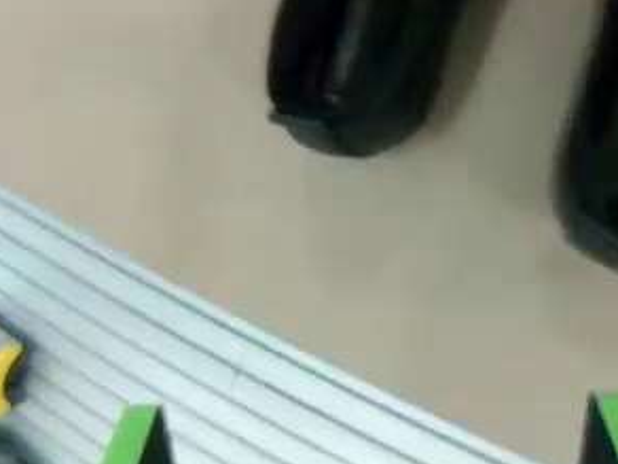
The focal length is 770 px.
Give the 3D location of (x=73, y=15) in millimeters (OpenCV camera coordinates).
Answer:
(-158, -140, 479)

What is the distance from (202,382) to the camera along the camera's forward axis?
0.647 metres

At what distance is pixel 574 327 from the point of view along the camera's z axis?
376 mm

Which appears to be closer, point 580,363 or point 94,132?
point 580,363

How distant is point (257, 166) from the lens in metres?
0.438

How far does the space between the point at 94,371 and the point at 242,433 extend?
0.536 ft

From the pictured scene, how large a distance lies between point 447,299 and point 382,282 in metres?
0.037

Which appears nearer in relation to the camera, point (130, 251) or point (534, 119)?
point (534, 119)

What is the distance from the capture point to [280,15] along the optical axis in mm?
329

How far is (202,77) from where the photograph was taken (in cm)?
44.4

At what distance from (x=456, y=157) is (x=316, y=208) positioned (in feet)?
0.277

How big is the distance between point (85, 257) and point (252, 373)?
192mm

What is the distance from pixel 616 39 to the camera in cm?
26.9

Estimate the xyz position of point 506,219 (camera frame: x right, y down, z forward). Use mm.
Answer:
(101, -6, 382)

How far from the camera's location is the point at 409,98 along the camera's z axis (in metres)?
0.332

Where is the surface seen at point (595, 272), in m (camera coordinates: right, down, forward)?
(0.143, 0.021, 0.366)

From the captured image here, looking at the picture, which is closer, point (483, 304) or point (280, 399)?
point (483, 304)

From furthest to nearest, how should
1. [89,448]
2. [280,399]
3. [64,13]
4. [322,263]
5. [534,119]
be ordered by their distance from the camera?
[89,448]
[280,399]
[64,13]
[322,263]
[534,119]

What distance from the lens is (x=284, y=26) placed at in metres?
0.330

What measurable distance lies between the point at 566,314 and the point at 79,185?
0.317 meters

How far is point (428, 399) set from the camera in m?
0.414

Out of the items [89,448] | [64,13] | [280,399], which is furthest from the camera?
[89,448]

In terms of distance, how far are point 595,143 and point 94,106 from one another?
324 mm
